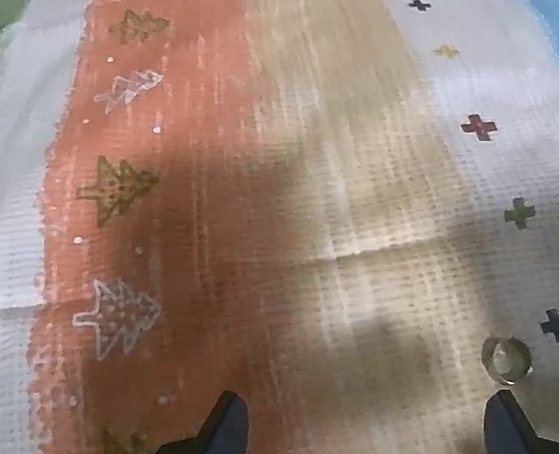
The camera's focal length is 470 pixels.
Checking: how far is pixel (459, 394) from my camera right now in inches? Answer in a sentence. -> Its depth is about 6.5 in.
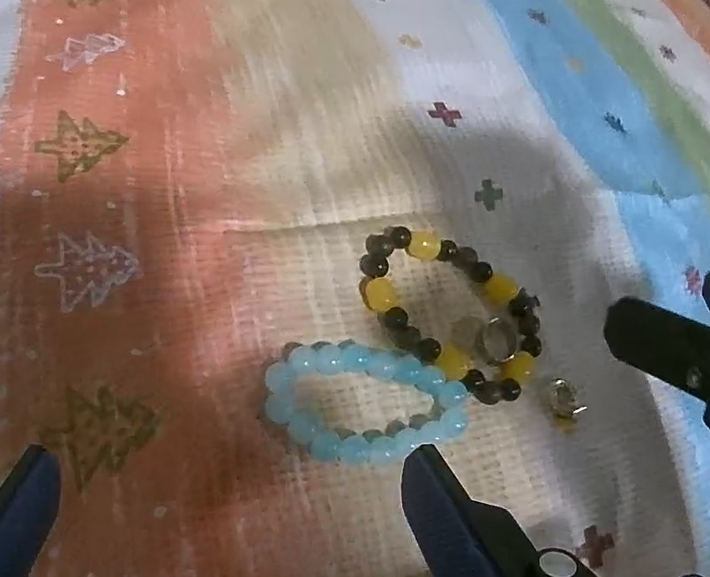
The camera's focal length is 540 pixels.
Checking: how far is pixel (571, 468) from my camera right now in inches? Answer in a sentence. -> Its depth is about 8.3 in.
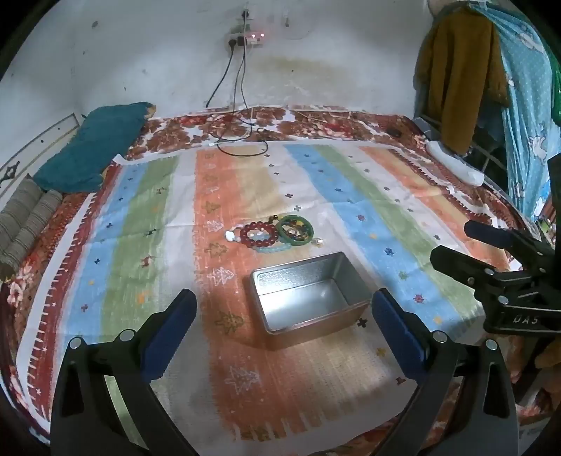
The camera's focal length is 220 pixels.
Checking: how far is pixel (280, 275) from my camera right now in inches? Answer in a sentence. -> Its depth is about 11.5 in.
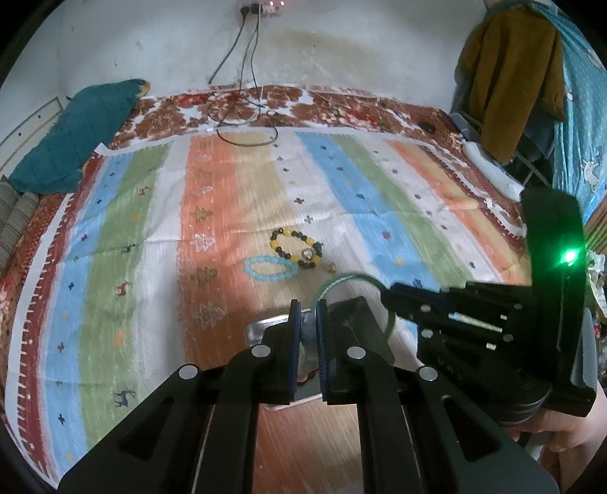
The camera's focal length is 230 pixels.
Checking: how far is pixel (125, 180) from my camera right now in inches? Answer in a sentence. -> Its depth is about 16.1 in.
